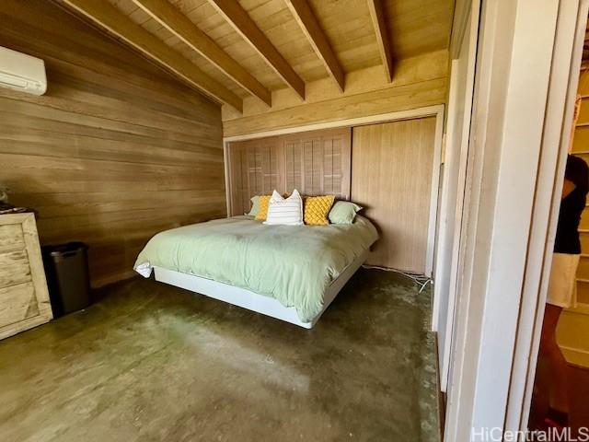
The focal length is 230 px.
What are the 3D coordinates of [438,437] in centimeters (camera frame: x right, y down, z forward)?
(64, 97, 104)

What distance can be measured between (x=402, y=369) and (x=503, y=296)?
45.0 inches

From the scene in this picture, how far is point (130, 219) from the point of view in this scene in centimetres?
283

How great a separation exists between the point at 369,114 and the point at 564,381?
266 cm

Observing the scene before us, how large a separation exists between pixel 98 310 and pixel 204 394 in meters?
1.55

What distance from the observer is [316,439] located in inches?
41.2

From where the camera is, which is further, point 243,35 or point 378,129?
point 378,129

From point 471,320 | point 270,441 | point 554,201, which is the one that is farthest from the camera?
point 270,441

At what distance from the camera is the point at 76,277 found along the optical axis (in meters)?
2.09

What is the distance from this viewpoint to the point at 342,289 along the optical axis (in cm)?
250

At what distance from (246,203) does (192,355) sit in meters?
2.71

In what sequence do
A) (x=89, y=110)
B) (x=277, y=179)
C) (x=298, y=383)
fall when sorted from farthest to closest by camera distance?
1. (x=277, y=179)
2. (x=89, y=110)
3. (x=298, y=383)

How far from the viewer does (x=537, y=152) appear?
50 cm

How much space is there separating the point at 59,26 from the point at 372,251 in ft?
13.3

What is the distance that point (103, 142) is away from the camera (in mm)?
2555

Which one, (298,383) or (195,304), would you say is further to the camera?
(195,304)

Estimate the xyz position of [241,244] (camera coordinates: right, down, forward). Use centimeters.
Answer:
(-42, 19, 187)

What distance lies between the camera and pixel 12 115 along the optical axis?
6.58ft

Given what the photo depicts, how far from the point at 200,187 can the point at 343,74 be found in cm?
254

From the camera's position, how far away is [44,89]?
6.56ft

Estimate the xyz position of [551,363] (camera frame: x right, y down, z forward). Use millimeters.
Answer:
(1134, 627, 1033)

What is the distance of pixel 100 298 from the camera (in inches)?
92.7

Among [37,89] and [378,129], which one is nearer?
[37,89]
